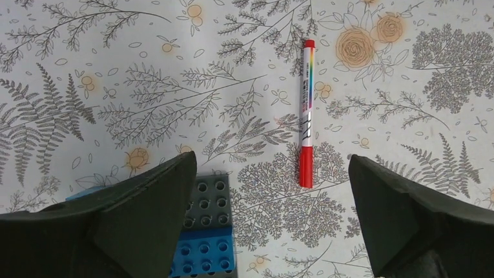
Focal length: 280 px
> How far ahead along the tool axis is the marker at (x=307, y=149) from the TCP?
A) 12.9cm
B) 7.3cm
B
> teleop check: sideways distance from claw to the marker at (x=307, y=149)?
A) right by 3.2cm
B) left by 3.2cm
A
